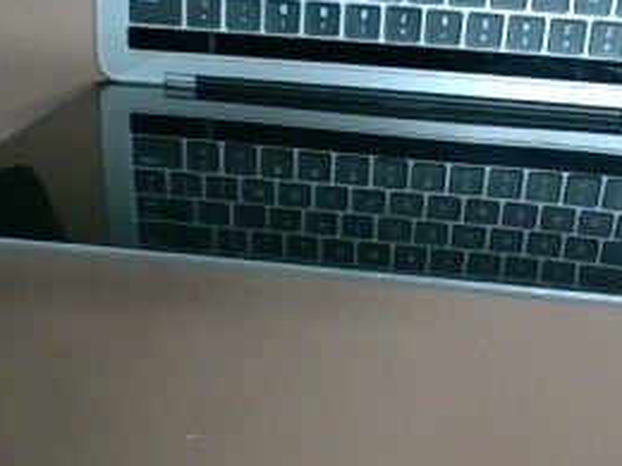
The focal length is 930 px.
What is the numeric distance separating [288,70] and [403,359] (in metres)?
0.165

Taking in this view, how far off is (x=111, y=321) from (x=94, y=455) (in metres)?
0.088

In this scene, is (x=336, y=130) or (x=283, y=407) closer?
(x=336, y=130)

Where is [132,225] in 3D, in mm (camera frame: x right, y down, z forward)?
(-57, -2, 296)

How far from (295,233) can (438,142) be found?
0.428 feet

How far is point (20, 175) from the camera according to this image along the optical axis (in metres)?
0.330

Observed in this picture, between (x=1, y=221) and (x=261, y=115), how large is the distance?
16.8 cm

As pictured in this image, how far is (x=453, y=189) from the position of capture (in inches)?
13.60

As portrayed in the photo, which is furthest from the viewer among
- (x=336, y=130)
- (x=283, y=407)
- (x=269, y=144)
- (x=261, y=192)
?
(x=283, y=407)

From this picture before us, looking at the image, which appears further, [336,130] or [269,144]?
[336,130]

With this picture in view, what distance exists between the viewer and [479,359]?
491mm

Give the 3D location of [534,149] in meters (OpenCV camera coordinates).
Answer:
(0.097, -0.036, 0.403)

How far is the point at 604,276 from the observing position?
0.280 metres

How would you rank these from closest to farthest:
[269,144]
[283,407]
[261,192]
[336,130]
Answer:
1. [261,192]
2. [269,144]
3. [336,130]
4. [283,407]

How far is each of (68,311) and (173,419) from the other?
0.085m

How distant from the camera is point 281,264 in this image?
27.8 cm

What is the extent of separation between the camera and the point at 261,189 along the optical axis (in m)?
0.337

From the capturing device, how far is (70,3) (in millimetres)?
454

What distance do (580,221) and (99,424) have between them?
0.321m

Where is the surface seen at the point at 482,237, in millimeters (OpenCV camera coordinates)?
(56, 2, 304)

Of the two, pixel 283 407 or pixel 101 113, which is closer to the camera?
pixel 101 113

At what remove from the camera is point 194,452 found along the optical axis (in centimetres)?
53.0

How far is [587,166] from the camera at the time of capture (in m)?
0.383
